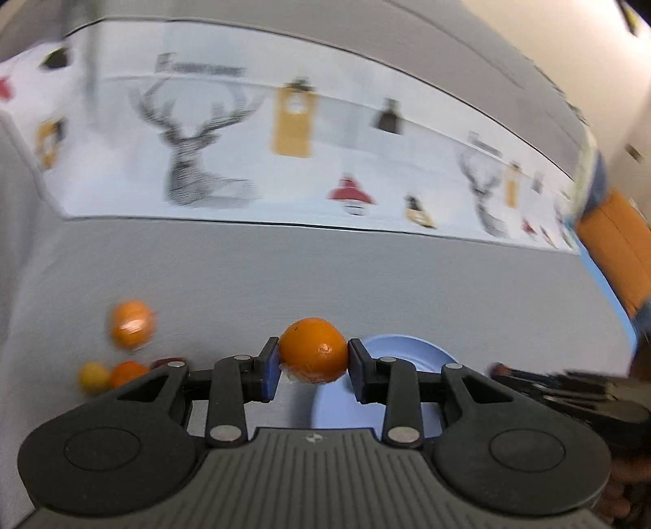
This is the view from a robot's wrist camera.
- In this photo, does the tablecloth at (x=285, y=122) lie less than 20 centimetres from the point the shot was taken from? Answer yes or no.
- no
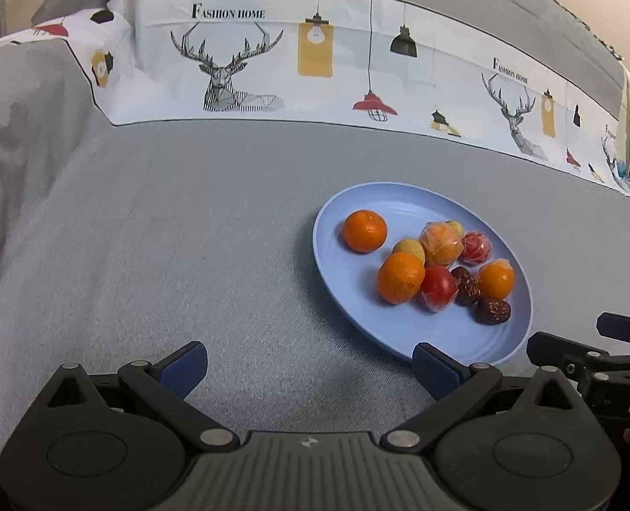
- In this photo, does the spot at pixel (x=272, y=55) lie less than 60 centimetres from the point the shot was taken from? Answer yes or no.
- yes
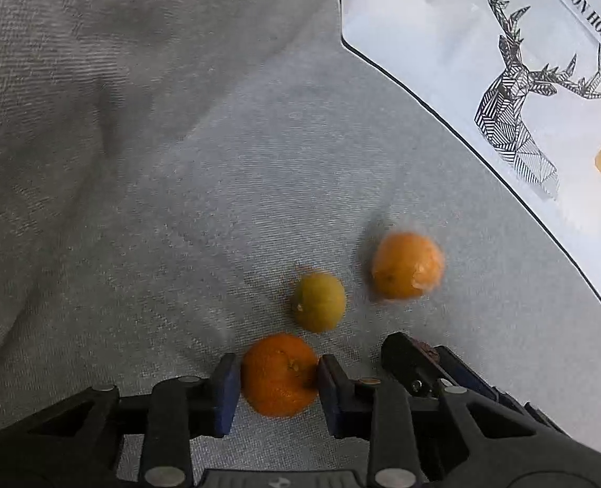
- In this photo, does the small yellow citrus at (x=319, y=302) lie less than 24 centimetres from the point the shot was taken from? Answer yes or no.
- yes
